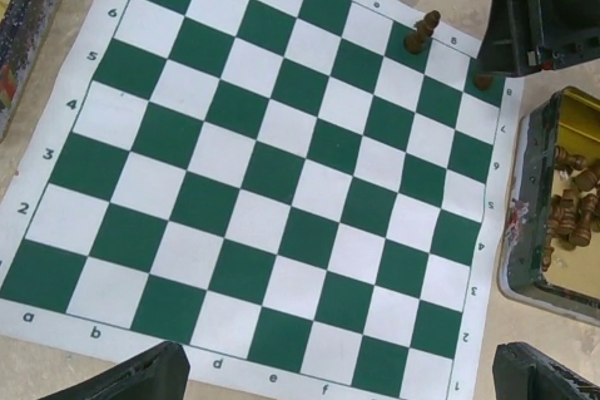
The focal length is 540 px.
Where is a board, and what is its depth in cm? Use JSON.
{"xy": [251, 215], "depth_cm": 37.0}
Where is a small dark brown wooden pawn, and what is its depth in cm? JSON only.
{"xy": [583, 232], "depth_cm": 45.0}
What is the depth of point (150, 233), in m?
0.345
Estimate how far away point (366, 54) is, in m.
0.428
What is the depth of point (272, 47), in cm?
40.0
